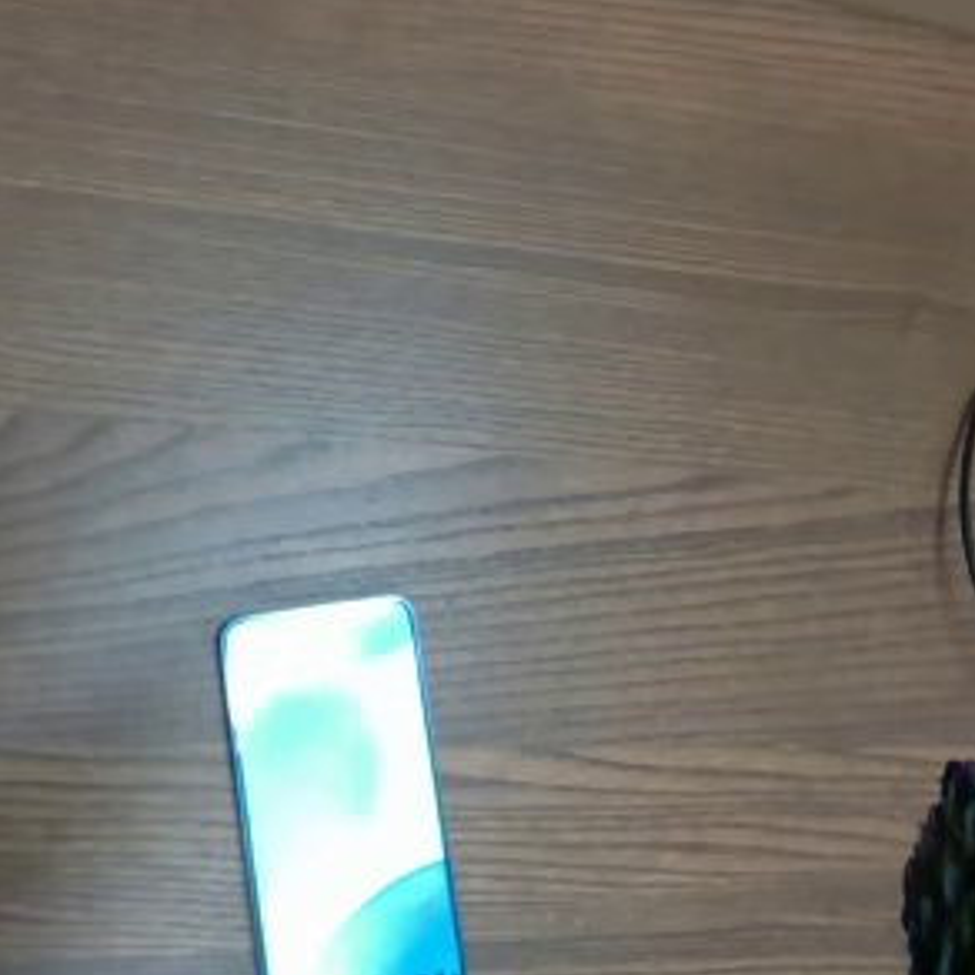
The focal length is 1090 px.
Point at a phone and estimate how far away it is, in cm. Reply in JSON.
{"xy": [322, 666], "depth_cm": 41.3}
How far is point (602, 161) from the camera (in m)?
0.51
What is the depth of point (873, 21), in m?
0.57
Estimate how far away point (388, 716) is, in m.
0.42
